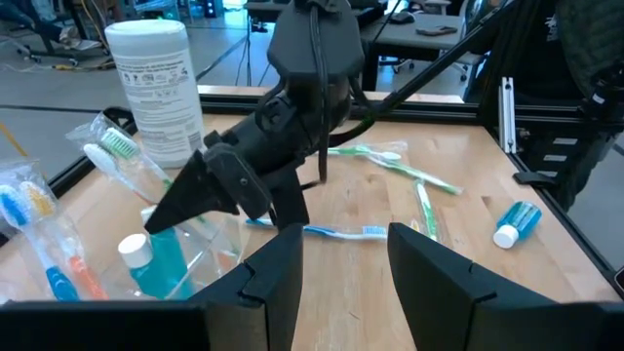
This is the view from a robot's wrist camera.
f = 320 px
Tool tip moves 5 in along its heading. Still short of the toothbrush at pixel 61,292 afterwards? Nope
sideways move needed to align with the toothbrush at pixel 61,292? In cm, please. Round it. Probably 18 cm to the left.
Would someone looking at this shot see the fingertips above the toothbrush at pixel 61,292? Yep.
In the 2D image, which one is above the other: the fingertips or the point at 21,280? The fingertips appear above the point at 21,280 in the 2D image.
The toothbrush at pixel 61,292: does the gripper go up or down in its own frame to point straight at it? The gripper should go down.
